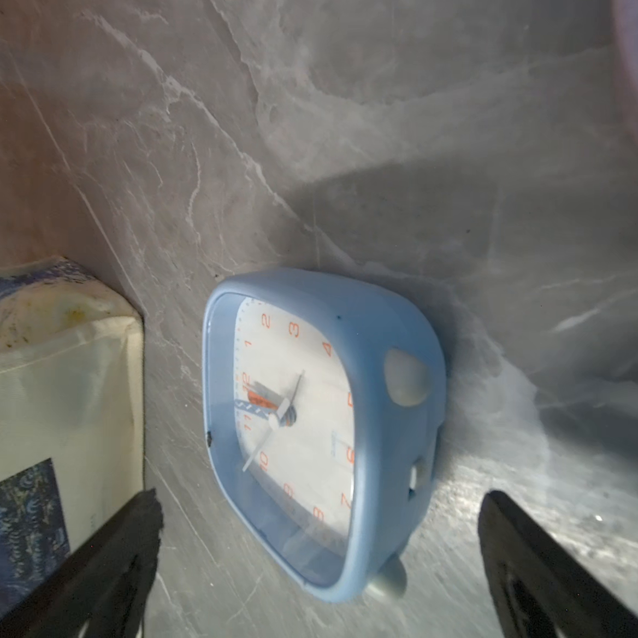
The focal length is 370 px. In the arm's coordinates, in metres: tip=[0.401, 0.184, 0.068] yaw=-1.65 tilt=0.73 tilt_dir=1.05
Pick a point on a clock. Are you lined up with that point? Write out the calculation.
Clock: at (315, 430)
Where the gripper would land if lowered straight down: (414, 429)
Error right in the picture ~ -0.019 m
Error up in the picture ~ 0.008 m
Picture right, in the arm's axes = (cos(yaw), sin(yaw)) = (cos(-1.65), sin(-1.65)) = (-0.079, -0.997)
Picture up, in the arm's axes = (-sin(yaw), cos(yaw)) = (0.997, -0.079)
Move = error right * picture right + error up * picture up = -0.019 * (-0.079, -0.997) + 0.008 * (0.997, -0.079) = (0.009, 0.018) m
Target = tip + move = (0.401, 0.184) + (0.009, 0.018) = (0.410, 0.202) m
Length of the move = sqrt(0.009**2 + 0.018**2) = 0.02012 m
Lined up (within 0.02 m)? 0.02012 >= 0.02, so no
